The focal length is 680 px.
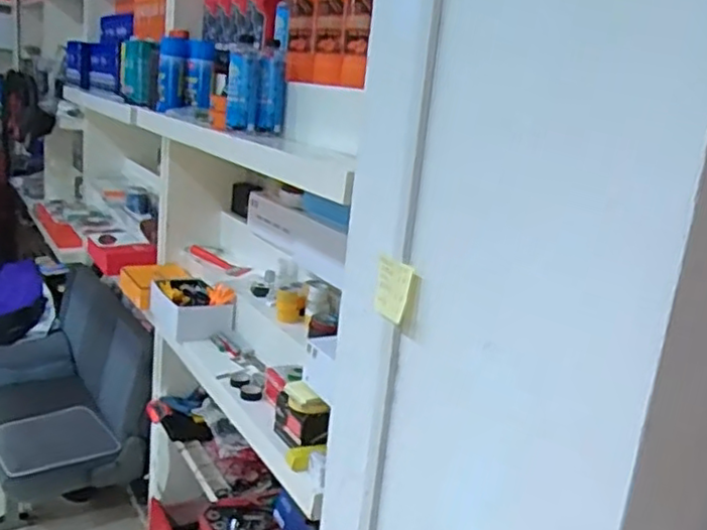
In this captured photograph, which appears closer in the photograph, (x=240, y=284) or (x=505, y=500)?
(x=505, y=500)

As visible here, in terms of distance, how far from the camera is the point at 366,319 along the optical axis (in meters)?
0.924

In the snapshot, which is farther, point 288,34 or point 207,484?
point 207,484

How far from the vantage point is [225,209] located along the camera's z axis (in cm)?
222.0

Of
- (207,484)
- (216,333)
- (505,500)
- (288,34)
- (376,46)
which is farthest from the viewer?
(207,484)

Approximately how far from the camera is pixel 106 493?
264.3cm

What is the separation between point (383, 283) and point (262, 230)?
1112 mm

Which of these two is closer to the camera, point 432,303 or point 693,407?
point 693,407

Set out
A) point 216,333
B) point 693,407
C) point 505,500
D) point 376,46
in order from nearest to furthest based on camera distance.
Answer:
point 693,407, point 505,500, point 376,46, point 216,333

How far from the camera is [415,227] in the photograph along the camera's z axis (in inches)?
33.25

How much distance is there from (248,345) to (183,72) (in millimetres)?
758

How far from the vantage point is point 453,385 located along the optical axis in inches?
32.57

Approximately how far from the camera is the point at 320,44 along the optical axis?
1.422 metres

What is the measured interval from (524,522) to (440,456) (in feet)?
0.443

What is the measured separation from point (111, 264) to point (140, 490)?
3.209ft

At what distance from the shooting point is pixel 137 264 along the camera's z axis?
89.47 inches

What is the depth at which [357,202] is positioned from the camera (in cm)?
97.4

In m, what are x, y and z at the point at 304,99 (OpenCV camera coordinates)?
(-0.104, -0.349, 1.432)

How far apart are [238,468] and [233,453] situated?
72 millimetres

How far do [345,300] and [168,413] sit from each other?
1.474 m

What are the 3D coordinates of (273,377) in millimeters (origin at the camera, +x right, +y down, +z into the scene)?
(-170, 239, 1448)

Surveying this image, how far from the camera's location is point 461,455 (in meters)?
0.828

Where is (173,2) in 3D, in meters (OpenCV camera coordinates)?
(-0.539, -0.788, 2.032)
